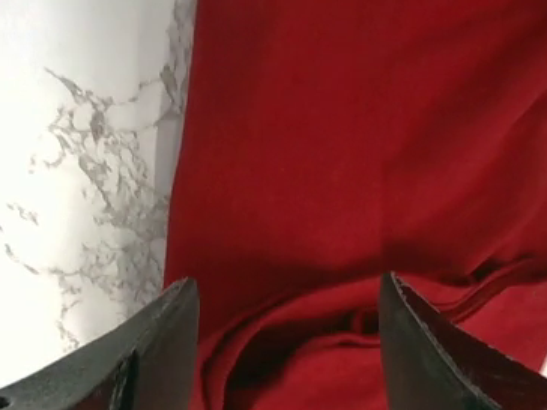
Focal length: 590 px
which of the surface at (427, 144) and the surface at (158, 325) does the camera see from farther away
Tell me briefly.

The surface at (427, 144) is more distant.

Taking depth into account, what's the distance between the surface at (160, 107) and the surface at (50, 171)? Tell me briefly.

I'd say 44 millimetres.

From the surface at (98, 274), how far is the surface at (427, 144)? Tell me briefly.

Roughly 139 millimetres in a straight line.

